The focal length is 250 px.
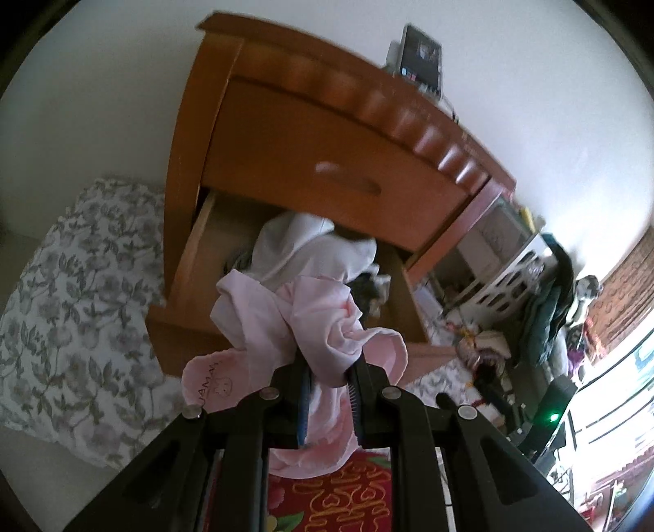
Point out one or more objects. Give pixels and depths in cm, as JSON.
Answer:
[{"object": "crumpled pale pink cotton underwear", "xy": [311, 327], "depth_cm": 10.4}]

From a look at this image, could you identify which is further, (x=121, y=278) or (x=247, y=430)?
(x=121, y=278)

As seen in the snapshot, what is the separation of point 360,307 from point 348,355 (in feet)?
0.939

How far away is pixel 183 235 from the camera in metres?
0.332

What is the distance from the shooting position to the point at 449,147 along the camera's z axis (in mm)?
273

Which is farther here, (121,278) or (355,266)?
(121,278)

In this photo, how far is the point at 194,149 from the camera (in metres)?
0.240

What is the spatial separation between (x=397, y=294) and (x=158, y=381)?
459mm

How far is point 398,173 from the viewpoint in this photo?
310mm

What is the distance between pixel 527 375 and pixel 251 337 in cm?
113.3

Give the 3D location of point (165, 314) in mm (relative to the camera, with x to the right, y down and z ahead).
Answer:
(-131, 27, 174)

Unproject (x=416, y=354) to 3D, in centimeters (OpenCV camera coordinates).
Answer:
(10.9, 8.9, 28.1)

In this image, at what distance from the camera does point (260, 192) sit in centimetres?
31.2

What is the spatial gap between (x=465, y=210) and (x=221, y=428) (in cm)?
42.6

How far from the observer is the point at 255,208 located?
45.7 cm

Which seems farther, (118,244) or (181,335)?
(118,244)

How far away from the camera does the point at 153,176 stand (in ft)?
1.897

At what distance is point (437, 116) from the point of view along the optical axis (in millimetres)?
220
